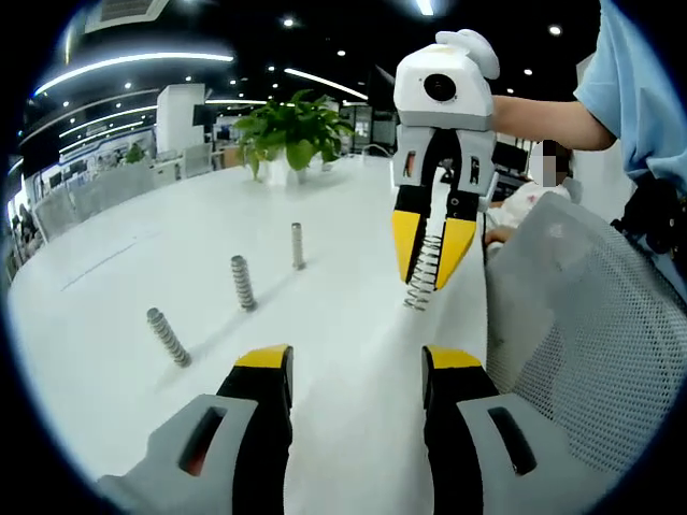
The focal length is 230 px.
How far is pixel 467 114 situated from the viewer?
0.398 ft

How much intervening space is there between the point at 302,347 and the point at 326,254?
0.161 metres

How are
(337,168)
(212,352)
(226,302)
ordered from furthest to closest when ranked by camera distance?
(337,168) > (226,302) > (212,352)

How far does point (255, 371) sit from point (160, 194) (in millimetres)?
960

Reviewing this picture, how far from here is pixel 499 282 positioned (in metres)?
0.251

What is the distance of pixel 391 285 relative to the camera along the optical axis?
0.263 m

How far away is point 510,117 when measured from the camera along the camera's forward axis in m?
0.177

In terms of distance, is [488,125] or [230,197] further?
[230,197]

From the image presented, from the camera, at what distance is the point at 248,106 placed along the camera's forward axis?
4618 mm

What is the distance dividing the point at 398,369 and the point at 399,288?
11.1 cm

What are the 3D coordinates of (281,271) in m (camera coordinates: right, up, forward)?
(-0.079, -0.018, 0.279)

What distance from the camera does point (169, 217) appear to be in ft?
1.435

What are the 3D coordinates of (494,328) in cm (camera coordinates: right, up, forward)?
(16.7, -8.1, 20.5)

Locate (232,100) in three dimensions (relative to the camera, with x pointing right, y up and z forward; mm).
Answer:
(-2824, 3874, 4185)

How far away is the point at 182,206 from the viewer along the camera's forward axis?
0.504m

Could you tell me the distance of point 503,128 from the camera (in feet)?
0.630

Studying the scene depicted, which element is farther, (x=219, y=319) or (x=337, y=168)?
(x=337, y=168)

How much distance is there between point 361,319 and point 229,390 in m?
0.159

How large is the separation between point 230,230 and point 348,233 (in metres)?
0.216

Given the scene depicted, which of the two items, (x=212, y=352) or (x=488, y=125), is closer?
(x=488, y=125)

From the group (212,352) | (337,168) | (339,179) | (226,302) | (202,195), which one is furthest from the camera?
(337,168)

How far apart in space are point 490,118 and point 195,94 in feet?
19.619

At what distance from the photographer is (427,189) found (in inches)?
6.11
